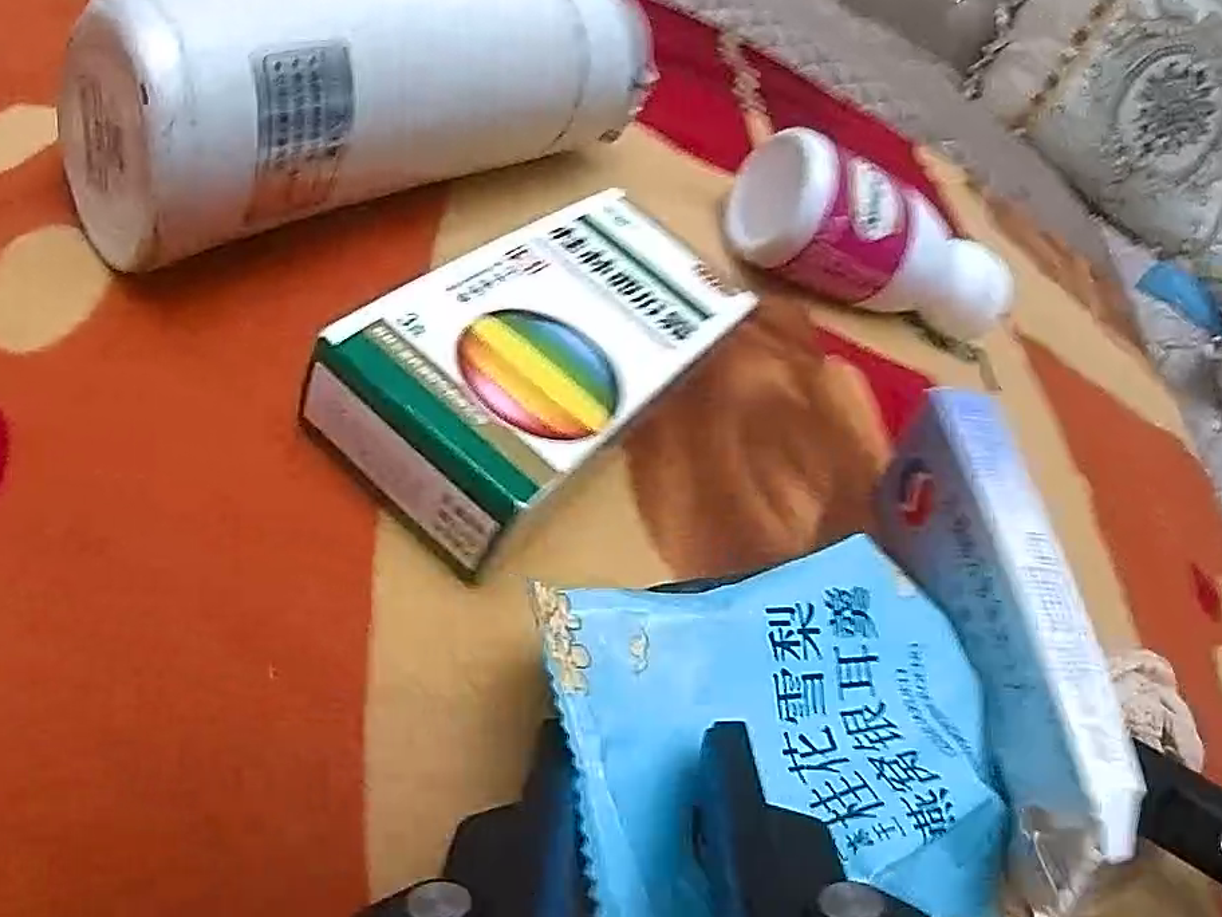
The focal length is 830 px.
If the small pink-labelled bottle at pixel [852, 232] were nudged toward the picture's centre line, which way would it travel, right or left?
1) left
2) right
1
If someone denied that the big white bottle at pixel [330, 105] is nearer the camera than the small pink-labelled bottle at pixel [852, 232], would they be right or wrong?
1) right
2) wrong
2
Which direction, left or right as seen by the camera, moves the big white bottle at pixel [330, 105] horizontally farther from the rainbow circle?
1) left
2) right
1
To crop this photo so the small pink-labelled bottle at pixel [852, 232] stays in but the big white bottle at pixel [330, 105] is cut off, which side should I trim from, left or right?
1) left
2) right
1
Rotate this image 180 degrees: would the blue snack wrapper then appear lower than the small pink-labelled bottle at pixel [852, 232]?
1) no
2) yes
1
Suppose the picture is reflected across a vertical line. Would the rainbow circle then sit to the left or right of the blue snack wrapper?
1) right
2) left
1
